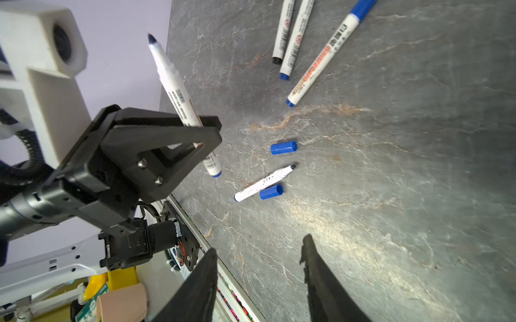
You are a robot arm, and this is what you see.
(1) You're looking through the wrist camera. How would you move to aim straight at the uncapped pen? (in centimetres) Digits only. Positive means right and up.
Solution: [-5.9, 7.4]
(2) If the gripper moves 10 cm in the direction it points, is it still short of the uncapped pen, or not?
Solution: No.
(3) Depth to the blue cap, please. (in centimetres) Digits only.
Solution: 23.2
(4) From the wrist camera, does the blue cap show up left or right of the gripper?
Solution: right
